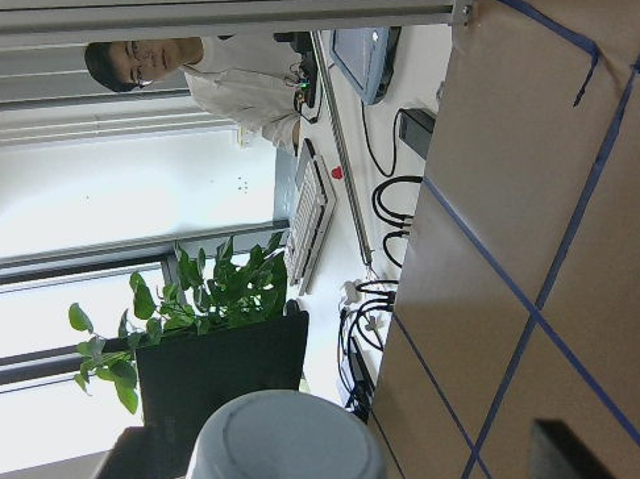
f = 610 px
The spot at pixel column 335, row 292 — depth (inches)? A rough figure will do. Just the number.
55
How far does the camera sit from the spot at pixel column 333, row 11 (inches)? A rough figure will do. Just the number.
22
what is the distance from camera to the spot at pixel column 473, row 377 minus the distance to the spot at pixel column 557, row 86
(in inches) A rough figure will do. Just the number.
8
Depth of the spot at pixel column 358, row 73 from the viewer (inches)? A rough figure will do. Just the number.
40
